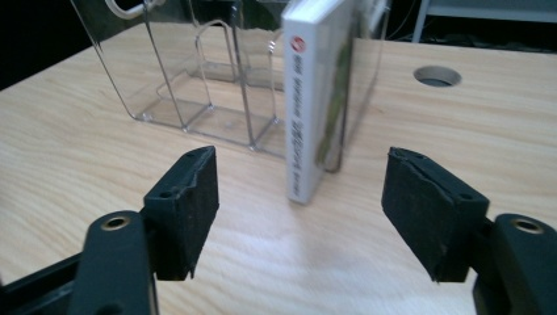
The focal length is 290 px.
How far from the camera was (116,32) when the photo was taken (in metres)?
0.272

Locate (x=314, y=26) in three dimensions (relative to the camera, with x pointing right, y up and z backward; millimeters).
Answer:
(16, 58, -127)

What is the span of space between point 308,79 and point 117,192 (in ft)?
0.633

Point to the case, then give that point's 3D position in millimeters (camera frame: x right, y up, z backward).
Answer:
(309,99), at (16, 31, -150)

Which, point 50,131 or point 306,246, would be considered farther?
point 50,131

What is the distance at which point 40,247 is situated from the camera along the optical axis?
0.685 ft

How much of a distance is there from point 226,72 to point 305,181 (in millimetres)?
237

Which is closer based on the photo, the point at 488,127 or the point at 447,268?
the point at 447,268

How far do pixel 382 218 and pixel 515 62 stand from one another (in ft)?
0.938

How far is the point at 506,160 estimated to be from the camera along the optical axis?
225 mm

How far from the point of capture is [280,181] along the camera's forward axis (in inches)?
9.14

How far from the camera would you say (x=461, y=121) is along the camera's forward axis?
264 millimetres

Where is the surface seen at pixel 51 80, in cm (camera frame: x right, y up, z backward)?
(-33.2, 11.2, -41.5)

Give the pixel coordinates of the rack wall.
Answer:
[367,79]

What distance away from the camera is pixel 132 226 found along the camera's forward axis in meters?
0.066

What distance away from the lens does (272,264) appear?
18.3cm

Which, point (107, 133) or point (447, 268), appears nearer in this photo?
point (447, 268)

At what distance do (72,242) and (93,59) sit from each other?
1.188ft

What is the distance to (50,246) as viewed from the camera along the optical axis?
0.209 meters
